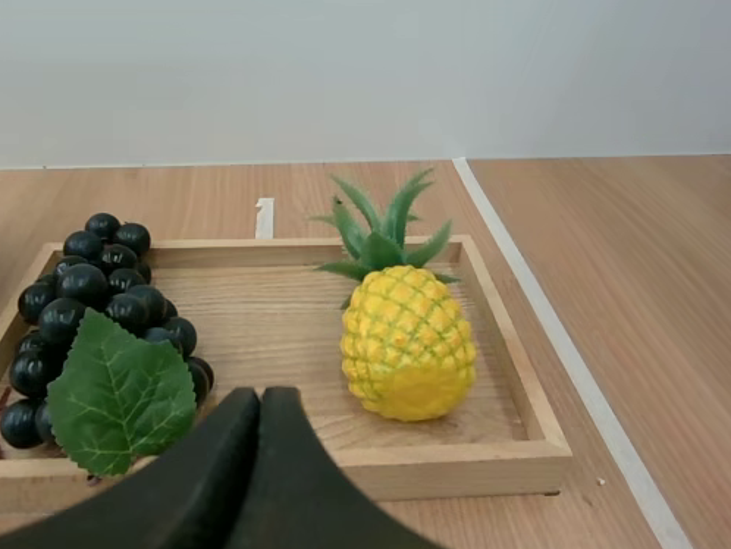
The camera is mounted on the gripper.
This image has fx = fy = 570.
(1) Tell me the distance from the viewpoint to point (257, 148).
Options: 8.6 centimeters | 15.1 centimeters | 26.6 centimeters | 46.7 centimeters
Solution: 46.7 centimeters
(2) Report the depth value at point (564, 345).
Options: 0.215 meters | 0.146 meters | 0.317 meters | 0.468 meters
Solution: 0.317 meters
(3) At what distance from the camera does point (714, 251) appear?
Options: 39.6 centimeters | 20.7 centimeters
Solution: 39.6 centimeters
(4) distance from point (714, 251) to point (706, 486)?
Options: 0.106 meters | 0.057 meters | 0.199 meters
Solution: 0.199 meters
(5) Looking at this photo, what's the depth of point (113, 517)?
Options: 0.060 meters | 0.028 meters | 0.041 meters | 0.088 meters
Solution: 0.060 meters
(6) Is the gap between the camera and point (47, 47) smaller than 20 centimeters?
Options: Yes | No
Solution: No
